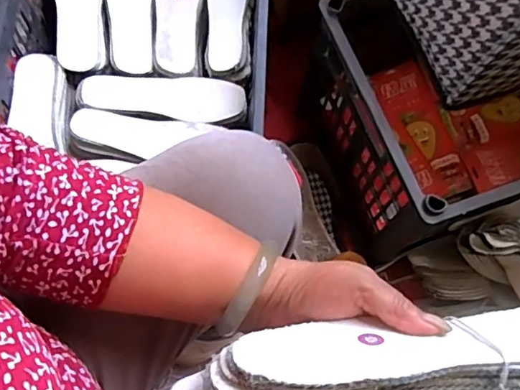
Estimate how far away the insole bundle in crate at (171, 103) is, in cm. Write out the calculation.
Edge pixels: (77, 88), (247, 105)
Real size ≈ 23.7 cm
Apparent size = √((247 - 77)² + (105 - 88)²) = 171 px
Focal length ≈ 510 px
Depth = focal length · real size / apparent size = 510 · 23.7 / 171 = 70.7 cm
